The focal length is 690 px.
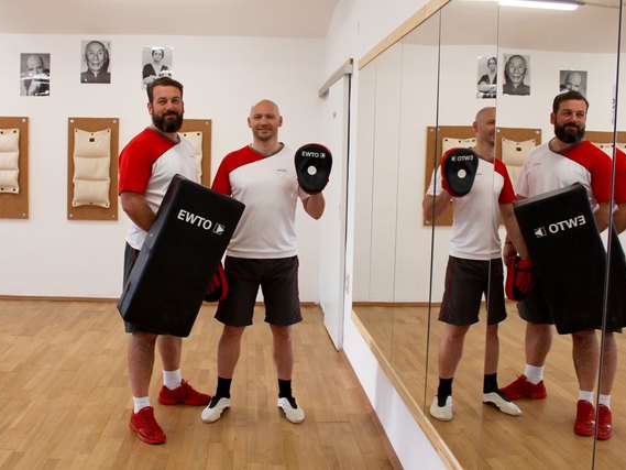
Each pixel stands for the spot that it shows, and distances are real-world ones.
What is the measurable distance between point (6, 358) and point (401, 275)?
277cm

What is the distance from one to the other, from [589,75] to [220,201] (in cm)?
183

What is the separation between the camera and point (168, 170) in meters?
3.00

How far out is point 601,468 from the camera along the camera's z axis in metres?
1.20

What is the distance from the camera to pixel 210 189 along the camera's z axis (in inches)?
113

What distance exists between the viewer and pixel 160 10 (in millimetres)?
5308

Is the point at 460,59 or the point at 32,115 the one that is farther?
the point at 32,115

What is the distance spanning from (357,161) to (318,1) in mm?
1514

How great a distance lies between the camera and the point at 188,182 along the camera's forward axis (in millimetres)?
2758

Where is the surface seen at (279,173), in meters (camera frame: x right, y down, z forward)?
(-0.15, -0.29, 3.21)

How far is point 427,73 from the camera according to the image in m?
2.50

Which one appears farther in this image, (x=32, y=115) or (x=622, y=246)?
(x=32, y=115)

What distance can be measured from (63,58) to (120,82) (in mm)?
552

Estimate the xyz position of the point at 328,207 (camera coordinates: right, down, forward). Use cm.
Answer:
(12, -21, 533)

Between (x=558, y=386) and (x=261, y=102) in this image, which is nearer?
(x=558, y=386)

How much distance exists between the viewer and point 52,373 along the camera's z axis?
404 cm

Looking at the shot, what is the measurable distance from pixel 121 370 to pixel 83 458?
4.34 feet

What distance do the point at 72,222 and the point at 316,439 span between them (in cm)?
397

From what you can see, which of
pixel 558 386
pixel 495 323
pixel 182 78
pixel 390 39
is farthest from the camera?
pixel 182 78

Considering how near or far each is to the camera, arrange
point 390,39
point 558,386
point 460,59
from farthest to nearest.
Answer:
point 390,39
point 460,59
point 558,386

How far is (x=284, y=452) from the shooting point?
117 inches

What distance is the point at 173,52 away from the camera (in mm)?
6136

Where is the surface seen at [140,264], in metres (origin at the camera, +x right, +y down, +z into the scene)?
(-0.71, 0.12, 2.80)
